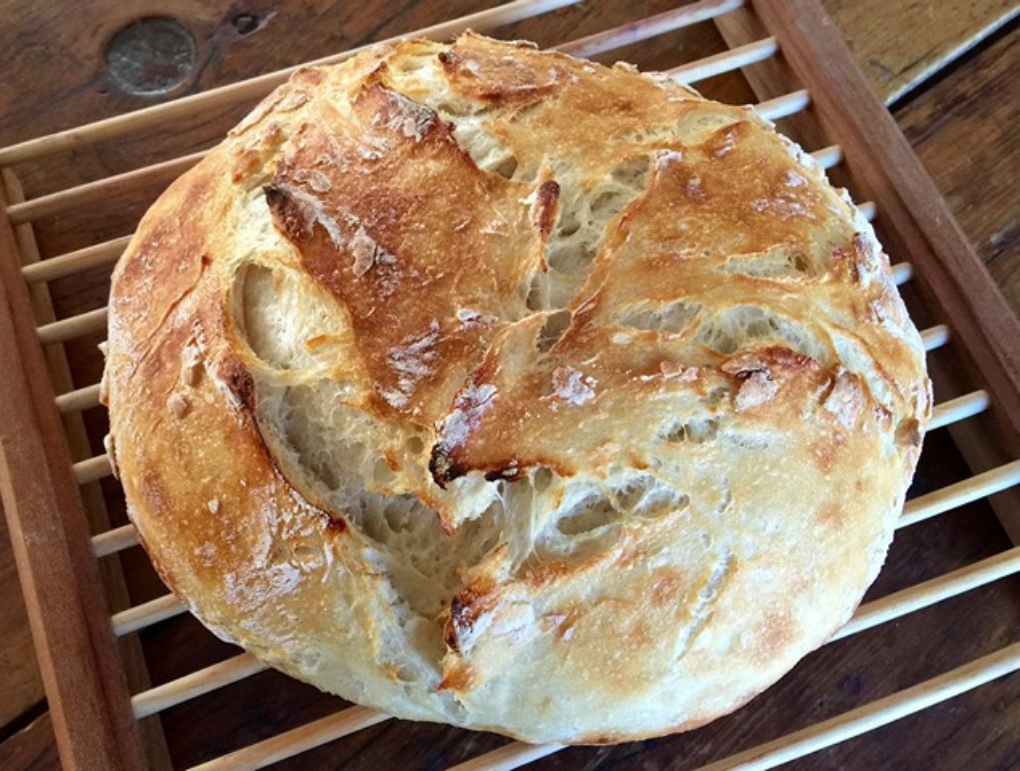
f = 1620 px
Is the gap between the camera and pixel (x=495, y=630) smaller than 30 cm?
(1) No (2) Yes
1

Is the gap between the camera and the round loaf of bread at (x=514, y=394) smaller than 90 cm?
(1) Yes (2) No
1

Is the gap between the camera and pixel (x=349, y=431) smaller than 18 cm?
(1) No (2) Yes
1

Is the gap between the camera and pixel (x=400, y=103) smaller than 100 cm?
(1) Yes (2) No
1

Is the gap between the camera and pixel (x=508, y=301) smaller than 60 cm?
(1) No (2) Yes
2

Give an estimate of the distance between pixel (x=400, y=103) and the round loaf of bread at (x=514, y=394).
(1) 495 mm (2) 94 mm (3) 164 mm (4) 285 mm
2

